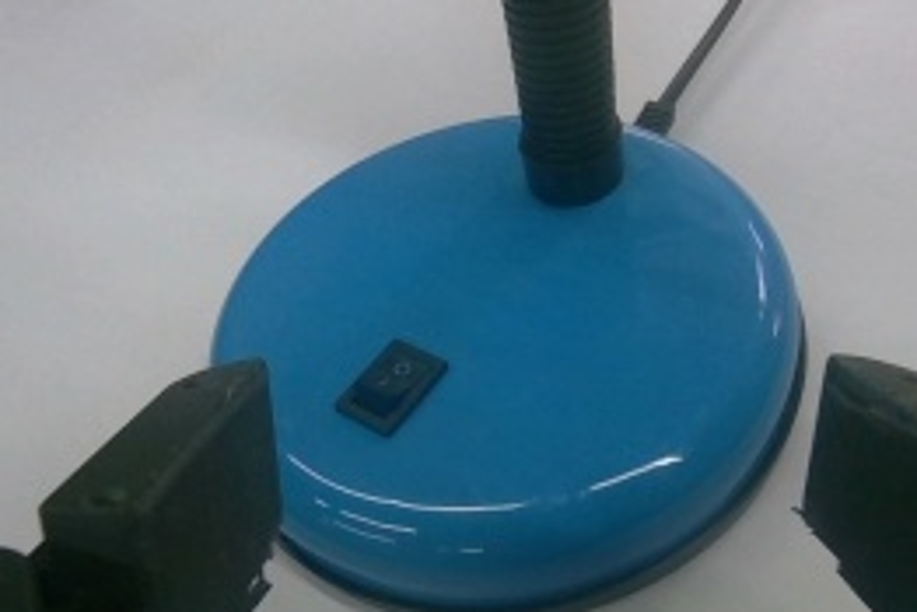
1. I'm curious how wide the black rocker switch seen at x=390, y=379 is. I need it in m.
0.020 m
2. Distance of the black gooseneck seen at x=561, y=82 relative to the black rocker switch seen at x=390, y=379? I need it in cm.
7.3 cm
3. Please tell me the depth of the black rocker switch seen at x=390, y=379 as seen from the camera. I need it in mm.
161 mm
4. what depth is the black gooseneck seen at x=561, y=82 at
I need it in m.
0.161 m
